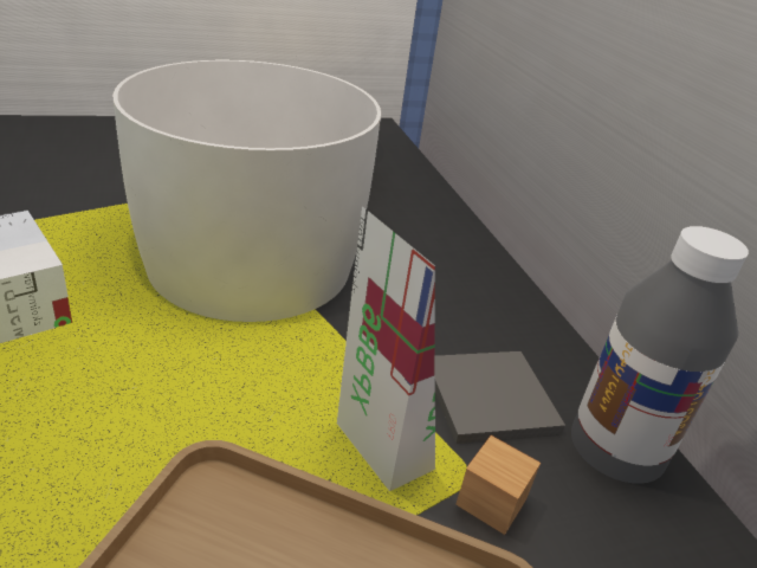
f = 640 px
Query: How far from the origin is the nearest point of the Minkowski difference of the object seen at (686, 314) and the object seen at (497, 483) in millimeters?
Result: 49
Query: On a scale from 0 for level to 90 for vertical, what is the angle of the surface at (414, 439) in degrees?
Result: 90
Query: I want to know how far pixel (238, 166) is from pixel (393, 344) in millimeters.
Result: 142
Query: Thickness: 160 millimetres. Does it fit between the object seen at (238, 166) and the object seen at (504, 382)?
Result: no
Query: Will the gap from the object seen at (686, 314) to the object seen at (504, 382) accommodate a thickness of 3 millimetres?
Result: yes
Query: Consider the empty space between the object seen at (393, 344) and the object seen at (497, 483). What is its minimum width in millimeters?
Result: 20
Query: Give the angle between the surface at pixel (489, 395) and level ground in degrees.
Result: 0
